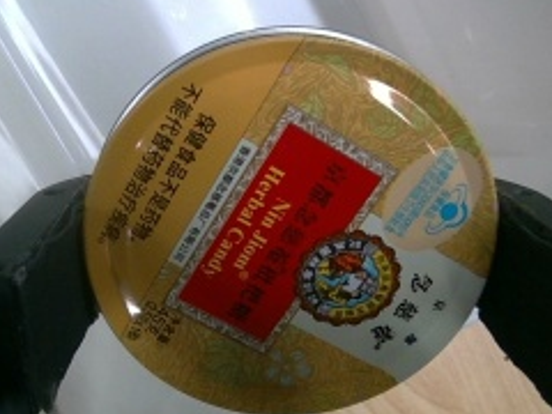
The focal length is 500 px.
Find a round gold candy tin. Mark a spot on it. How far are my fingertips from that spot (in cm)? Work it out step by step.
Where the fingertips would meet: pixel (279, 217), depth ~ 11.2 cm
Round gold candy tin: pixel (290, 198), depth ~ 7.1 cm
Ahead = object depth - fingertip depth = 7.1 - 11.2 = -4.1 cm
Right of the fingertips ~ -0.2 cm
Down from the fingertips ~ -0.6 cm
Straight-line distance = sqrt(ahead**2 + right**2 + down**2) = sqrt((-4.1)**2 + (-0.2)**2 + (-0.6)**2) = 4.1 cm
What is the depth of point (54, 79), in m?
0.218
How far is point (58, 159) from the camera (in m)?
0.222
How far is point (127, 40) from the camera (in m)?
0.219
